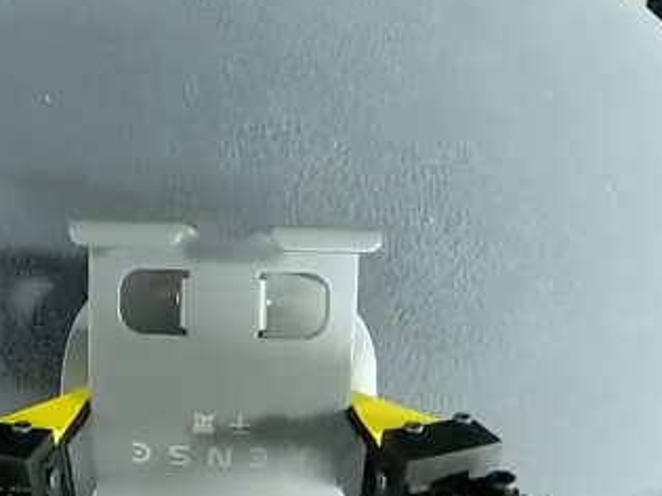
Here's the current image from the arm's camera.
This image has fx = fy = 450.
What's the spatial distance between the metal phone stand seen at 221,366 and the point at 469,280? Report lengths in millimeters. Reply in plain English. The Euclidean distance from the metal phone stand seen at 221,366 to the point at 469,280 measures 94 mm.
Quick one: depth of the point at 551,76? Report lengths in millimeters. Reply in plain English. The point at 551,76 is at a depth of 166 mm.
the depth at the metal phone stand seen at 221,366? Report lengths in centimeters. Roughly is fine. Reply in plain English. In this image, the depth of the metal phone stand seen at 221,366 is roughly 9 cm.
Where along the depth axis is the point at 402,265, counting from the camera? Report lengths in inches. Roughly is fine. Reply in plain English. The distance from the camera to the point at 402,265 is 6 in.
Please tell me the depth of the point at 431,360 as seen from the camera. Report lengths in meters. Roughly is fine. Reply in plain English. In this image, the depth of the point at 431,360 is roughly 0.15 m.
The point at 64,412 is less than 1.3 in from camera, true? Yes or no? no
